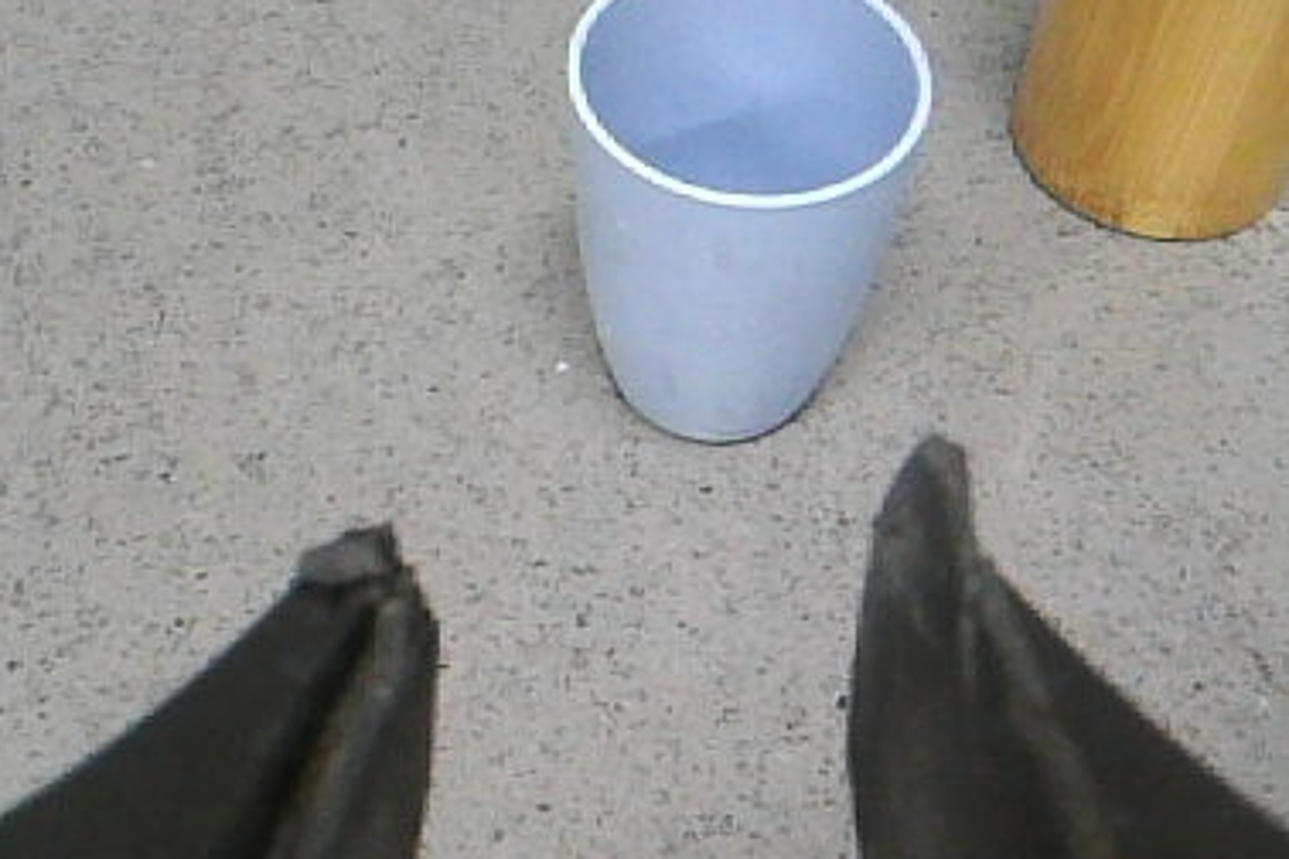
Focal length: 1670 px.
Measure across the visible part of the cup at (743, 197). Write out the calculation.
Physical size: about 6.9 cm
Edge pixels: (578, 197), (901, 197)
Apparent size = 901 - 578 = 323 px
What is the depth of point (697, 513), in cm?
40.8
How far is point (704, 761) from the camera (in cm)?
36.7
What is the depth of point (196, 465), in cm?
41.1
